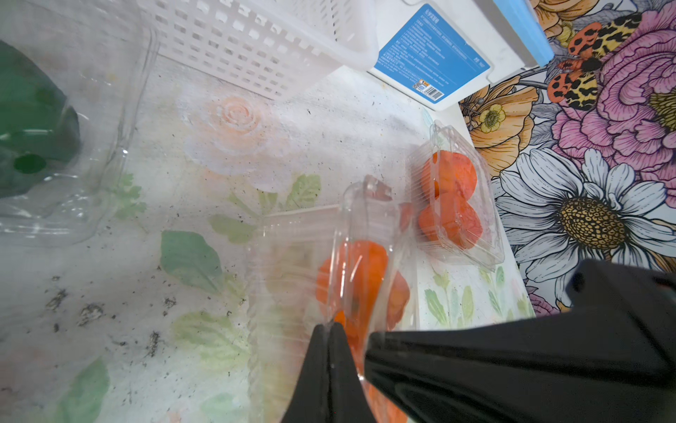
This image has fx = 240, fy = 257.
[request] the spot at <262, 16> vs the spot at <260, 112>, which is further away
[reply] the spot at <260, 112>
[request] What's the z-distance of the spot at <206, 109> from the camera?
[reply] around 201 mm
[request] Which has the lower depth value, the spot at <188, 190> or the spot at <504, 88>?
[reply] the spot at <188, 190>
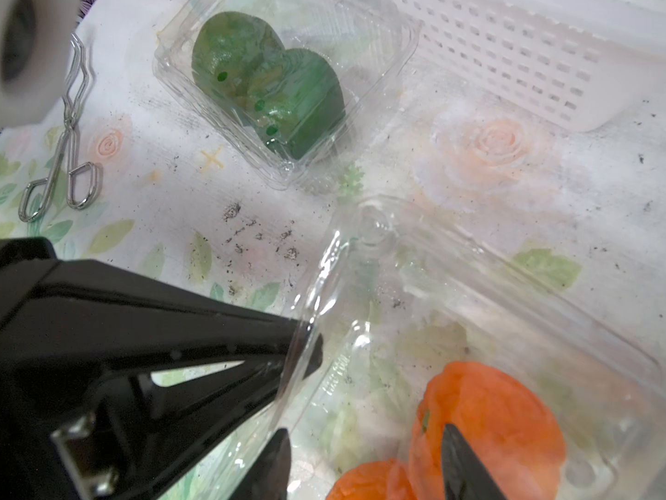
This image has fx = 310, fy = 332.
[request] the spot at <588, 72> vs the spot at <137, 3>, which is further away
[reply] the spot at <137, 3>
[request] What's the z-distance of the spot at <353, 63> from the camera?
[reply] around 271 mm
[request] Which has the lower depth value, the spot at <298, 355> or the spot at <661, 86>?
[reply] the spot at <298, 355>
